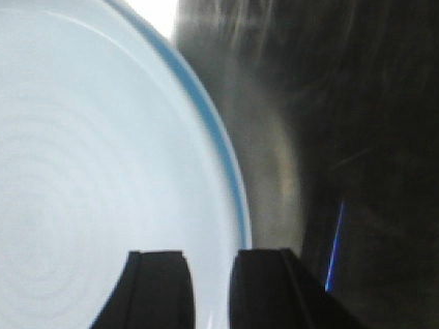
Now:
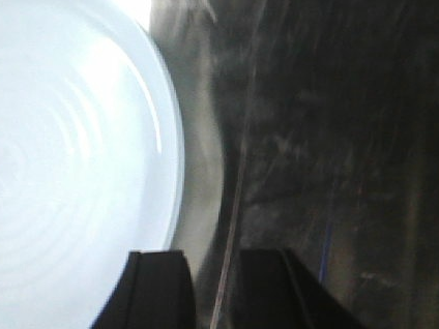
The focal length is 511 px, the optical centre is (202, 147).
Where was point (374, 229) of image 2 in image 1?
out of view
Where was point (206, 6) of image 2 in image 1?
[271, 26]
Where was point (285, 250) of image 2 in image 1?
on the gripper
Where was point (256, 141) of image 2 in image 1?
[336, 210]
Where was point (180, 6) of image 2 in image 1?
[236, 25]
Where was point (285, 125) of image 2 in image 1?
[375, 195]
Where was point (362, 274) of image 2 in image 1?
out of view
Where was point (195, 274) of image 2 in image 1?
out of view
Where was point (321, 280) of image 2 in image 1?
out of view
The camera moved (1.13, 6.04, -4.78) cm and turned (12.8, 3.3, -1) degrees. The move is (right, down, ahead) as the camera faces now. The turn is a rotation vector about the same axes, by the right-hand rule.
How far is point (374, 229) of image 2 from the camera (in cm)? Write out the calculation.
Same point in image 1: out of view, so can't triangulate
Depth by eye ~ 18.7 cm
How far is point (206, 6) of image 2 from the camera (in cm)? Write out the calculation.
Same point in image 1: (271, 26)
Lens distortion: small
Without the rotation = (271, 26) rotated by (-12.8, -3.3, 1) degrees = (241, 144)
Disparity in y = 144 - 6 = 138 px
Pixels from centre = 144 - 147 = -3 px
Depth = (focal length * move down - pixels from centre * move ahead) / disparity = (511 * 6.04 - (-3) * (-4.78)) / 138 = (3086.44 - 14.34) / 138 = 3072.1 / 138 = 22.3 cm
